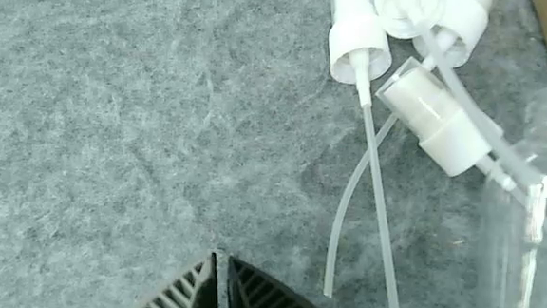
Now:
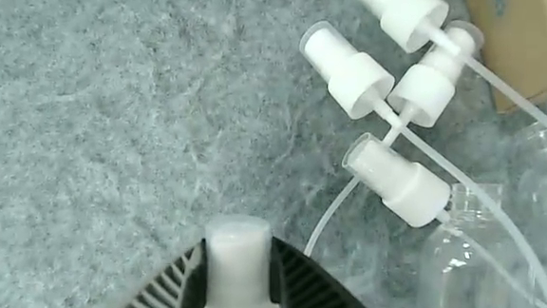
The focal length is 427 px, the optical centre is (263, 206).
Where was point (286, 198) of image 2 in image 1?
[307, 141]
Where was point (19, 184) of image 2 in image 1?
[13, 98]
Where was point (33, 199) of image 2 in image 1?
[24, 114]
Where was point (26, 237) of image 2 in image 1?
[4, 154]
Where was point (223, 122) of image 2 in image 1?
[247, 58]
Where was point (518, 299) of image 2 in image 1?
out of view
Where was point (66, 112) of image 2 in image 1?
[82, 36]
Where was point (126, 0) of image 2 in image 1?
out of view
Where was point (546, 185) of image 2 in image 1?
out of view
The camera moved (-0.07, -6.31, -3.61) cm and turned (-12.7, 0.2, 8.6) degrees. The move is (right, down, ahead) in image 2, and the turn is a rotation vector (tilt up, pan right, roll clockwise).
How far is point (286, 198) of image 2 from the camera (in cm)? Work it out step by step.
Match in image 1: (307, 141)
Lens distortion: small
Without the rotation = (307, 141) rotated by (12.7, -0.2, -8.6) degrees = (290, 33)
Shift in y = 33 − 198 = -165 px
Pixels from centre = 33 − 206 = -173 px
Depth = (focal length × move down − pixels from centre × move ahead) / shift = (427 × (-6.31) − (-173) × (-3.61)) / (-165) = (-2694.37 − 624.53) / (-165) = -3318.9 / (-165) = 20.1 cm
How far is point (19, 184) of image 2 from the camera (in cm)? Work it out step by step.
Match in image 1: (13, 98)
Lens distortion: small
Without the rotation = (13, 98) rotated by (12.7, -0.2, -8.6) degrees = (-30, 33)
Shift in y = 33 − 184 = -151 px
Pixels from centre = 33 − 206 = -173 px
Depth = (focal length × move down − pixels from centre × move ahead) / shift = (427 × (-6.31) − (-173) × (-3.61)) / (-151) = (-2694.37 − 624.53) / (-151) = -3318.9 / (-151) = 22.0 cm
